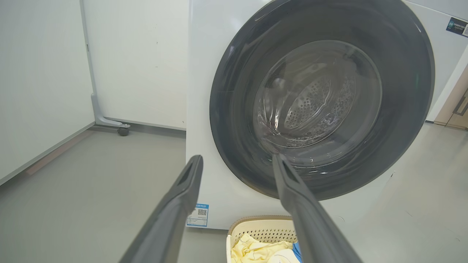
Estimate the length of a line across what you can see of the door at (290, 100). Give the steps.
Real span ≈ 39.6 cm
Edge pixels: (210, 100), (431, 100)
Span in the image = 431 − 210 = 221 px
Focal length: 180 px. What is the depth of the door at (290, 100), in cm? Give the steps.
Distance = focal length × real span ÷ span in the image = 180 × 39.6 ÷ 221 = 32.3 cm
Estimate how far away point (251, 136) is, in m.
0.397
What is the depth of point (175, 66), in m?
0.868
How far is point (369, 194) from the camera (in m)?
0.468
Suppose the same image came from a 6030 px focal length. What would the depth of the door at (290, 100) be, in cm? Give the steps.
Distance = focal length × real span ÷ span in the image = 6030 × 39.6 ÷ 221 = 1080.5 cm
